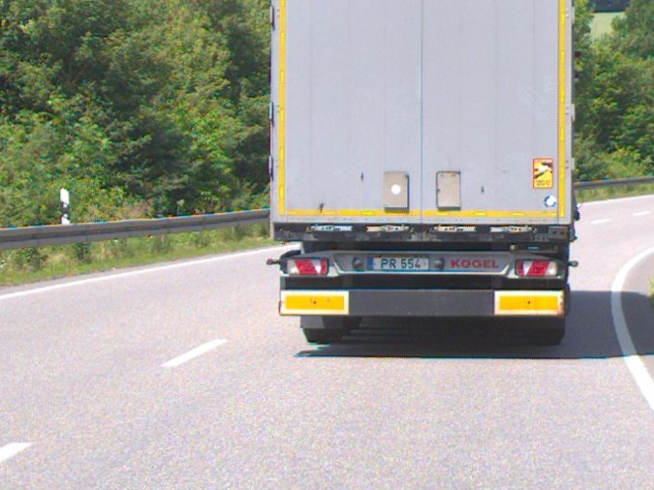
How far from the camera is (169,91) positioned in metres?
75.7

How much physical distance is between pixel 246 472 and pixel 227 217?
47796 millimetres

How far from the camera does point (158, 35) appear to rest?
7449 centimetres

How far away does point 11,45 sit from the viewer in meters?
74.6

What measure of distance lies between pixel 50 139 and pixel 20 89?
160 inches

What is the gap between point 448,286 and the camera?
2953cm

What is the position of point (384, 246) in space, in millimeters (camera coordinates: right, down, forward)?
(501, 16, 29020)

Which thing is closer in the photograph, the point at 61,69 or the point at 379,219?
the point at 379,219

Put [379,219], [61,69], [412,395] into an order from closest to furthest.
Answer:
[412,395] → [379,219] → [61,69]

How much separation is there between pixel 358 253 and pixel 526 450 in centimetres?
953

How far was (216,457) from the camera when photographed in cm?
1826

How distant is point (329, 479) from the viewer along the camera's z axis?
17002 millimetres

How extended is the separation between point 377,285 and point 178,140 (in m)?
49.2

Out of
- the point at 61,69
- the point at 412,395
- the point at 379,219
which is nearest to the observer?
the point at 412,395

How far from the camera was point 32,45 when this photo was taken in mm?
75054

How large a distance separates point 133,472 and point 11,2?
57983 millimetres

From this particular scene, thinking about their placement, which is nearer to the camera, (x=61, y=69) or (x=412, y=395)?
(x=412, y=395)

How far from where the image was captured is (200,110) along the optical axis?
78.7 metres

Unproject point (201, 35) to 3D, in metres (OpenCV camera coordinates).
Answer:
(-2.87, -4.74, 75.73)

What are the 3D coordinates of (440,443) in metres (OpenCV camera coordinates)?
(0.66, 1.14, 19.32)

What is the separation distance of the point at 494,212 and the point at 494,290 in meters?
1.48

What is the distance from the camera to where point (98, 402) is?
2252 centimetres
